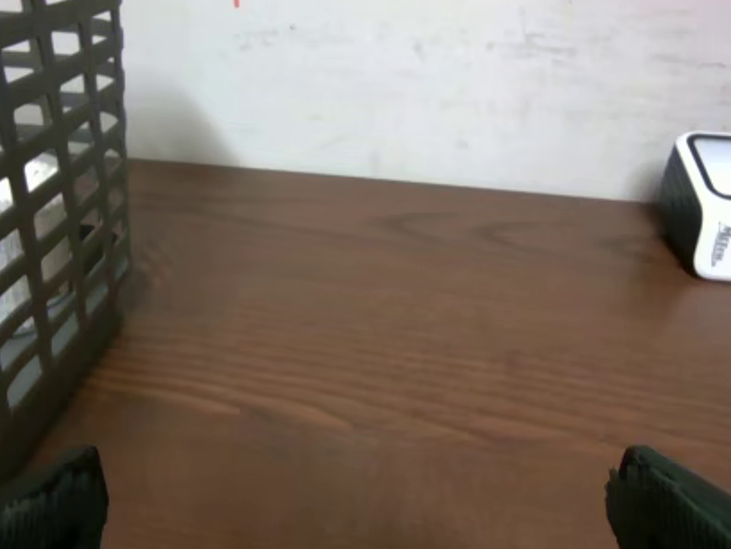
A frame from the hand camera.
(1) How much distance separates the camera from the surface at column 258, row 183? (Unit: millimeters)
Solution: 601 millimeters, roughly.
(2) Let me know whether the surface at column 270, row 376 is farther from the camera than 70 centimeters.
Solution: No.
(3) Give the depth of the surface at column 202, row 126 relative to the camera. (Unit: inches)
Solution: 24.4 inches or so.
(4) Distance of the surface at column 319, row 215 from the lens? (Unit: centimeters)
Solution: Somewhere near 54.3 centimeters.
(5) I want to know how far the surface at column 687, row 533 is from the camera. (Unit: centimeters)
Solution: Approximately 7.5 centimeters.
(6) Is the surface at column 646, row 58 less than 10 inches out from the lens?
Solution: No.
